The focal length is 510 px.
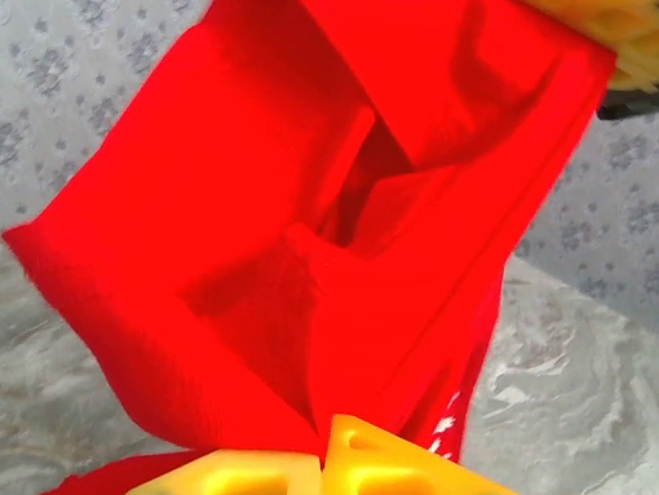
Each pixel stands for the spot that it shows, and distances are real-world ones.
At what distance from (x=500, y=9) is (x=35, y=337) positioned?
0.476m

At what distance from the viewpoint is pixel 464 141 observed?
12.5 cm

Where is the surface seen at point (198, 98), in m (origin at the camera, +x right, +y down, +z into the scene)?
(-0.033, -0.037, 0.126)

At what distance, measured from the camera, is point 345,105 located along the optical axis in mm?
125

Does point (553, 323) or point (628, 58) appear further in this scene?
point (553, 323)

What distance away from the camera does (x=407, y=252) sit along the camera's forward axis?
10.5cm

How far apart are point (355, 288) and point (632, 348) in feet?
2.017

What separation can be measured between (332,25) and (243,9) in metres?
0.026

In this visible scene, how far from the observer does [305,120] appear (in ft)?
0.417

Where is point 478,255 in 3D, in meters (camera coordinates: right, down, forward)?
(0.032, 0.002, 0.109)

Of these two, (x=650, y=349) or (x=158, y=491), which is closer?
(x=158, y=491)

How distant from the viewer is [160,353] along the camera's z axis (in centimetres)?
8.5

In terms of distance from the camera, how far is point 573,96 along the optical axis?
123 mm

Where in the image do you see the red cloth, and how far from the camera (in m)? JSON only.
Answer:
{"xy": [321, 206], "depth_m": 0.122}

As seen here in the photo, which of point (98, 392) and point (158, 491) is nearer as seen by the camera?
point (158, 491)

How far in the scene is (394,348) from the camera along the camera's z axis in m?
0.098

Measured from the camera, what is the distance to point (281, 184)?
0.409 feet
